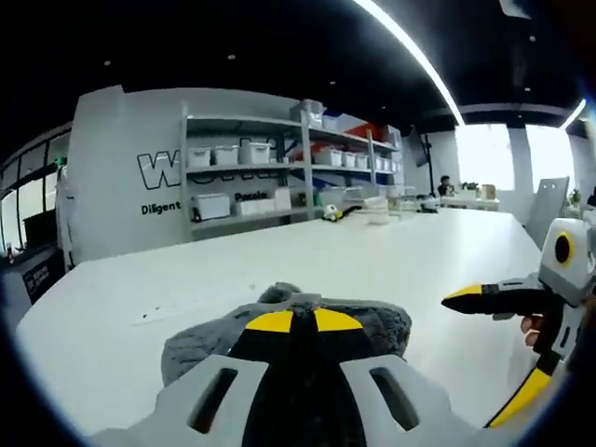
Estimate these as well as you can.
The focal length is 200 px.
> I want to know how far the spot at (318, 206) is from the camera. Measure in feet.
8.9
> Which object lies further away from the lens, the spot at (367, 120) or the spot at (298, 209)?
spot at (367, 120)
> What is the distance between the camera and the spot at (341, 173)? Measure in feet.
12.3
> How far off is the spot at (148, 239) from whoever took this picture? Measure in feet.
6.3
> Depth comparison between the spot at (301, 247) and the spot at (404, 280): which is farther?
spot at (301, 247)
> What is the Euclidean distance between the spot at (148, 239) and the spot at (301, 247)? Measure in feet.
7.5
